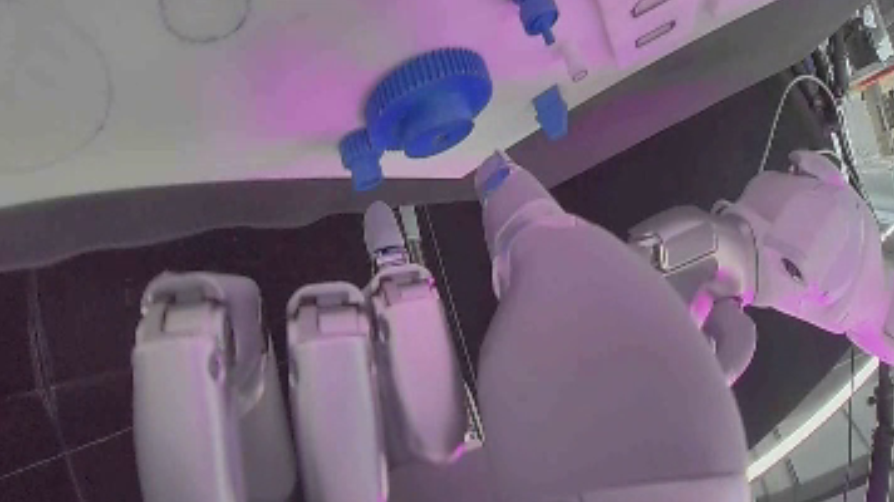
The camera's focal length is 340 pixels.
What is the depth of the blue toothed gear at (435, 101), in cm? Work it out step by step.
Actual size ≈ 5.7 cm
Opposite edges: (370, 134), (489, 74)
Size in the image = √((489 − 370)² + (134 − 74)²) = 133 px
Depth = focal length × actual size / size in the image = 340 × 5.7 / 133 = 14.6 cm
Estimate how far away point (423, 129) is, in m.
0.143
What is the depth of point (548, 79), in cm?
20.2
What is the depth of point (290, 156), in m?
0.153
